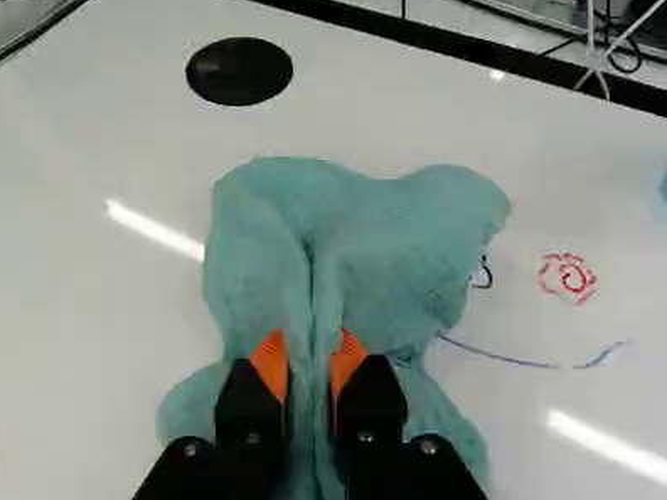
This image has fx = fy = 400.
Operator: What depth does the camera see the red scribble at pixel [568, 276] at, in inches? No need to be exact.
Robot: Approx. 10 in.
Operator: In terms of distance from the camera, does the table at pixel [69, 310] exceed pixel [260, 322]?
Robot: Yes.
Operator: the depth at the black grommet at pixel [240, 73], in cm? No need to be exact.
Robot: Approx. 34 cm.
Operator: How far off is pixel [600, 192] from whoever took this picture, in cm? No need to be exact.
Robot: Approx. 30 cm.
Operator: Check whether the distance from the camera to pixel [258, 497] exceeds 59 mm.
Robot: Yes.
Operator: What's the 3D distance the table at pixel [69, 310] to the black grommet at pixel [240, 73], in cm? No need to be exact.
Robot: Approx. 23 cm.
